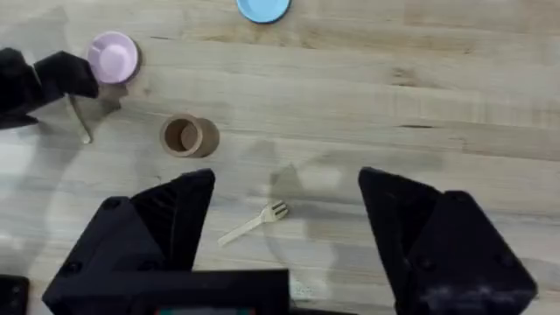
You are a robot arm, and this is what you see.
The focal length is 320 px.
(1) Let me check the distance from the fork near (253, 222) to the cup near (187, 136). Use mm. Answer in JSON.
Solution: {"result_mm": 157}
(2) Depth reading at the fork near (253, 222) (mm)? Answer in JSON.
Solution: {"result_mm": 467}
(3) what is distance of the surface at (249, 81) to the camera
Use mm. Answer in JSON.
Solution: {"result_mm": 479}
